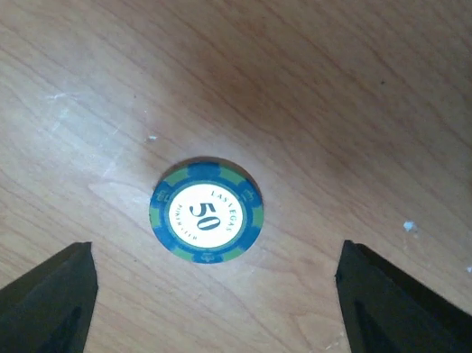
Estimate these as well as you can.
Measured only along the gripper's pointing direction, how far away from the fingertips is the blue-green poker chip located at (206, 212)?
Around 2.8 centimeters
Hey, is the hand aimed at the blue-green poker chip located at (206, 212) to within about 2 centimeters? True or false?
True
